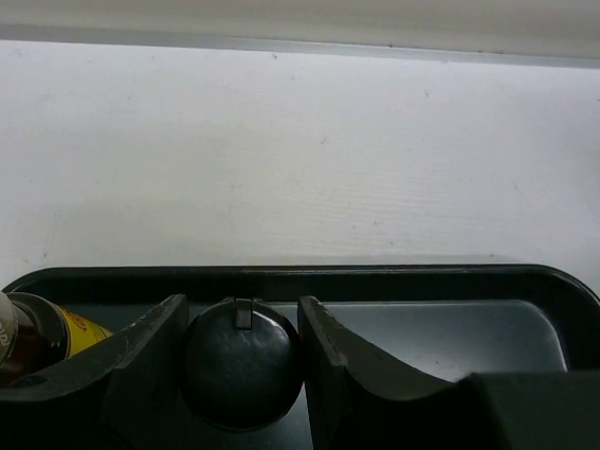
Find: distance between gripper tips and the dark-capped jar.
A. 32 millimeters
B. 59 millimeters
A

